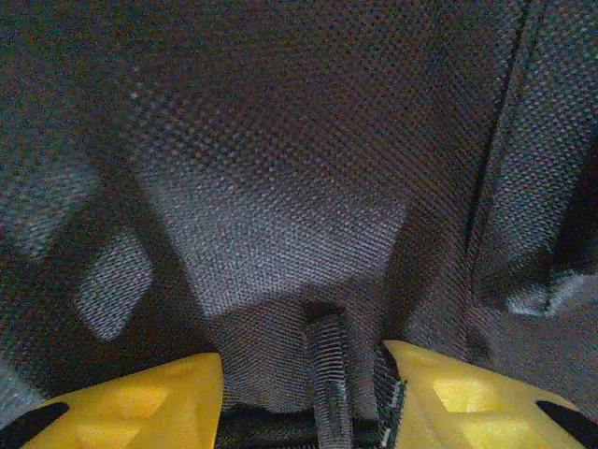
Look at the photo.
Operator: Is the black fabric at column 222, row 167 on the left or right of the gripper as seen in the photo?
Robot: left
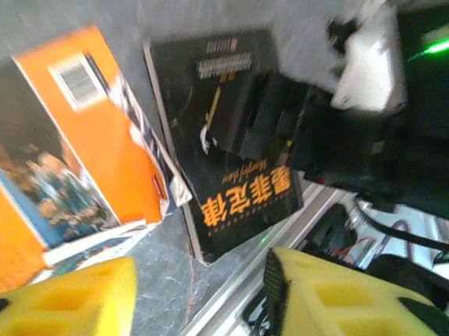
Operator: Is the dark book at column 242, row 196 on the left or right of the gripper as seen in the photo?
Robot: right
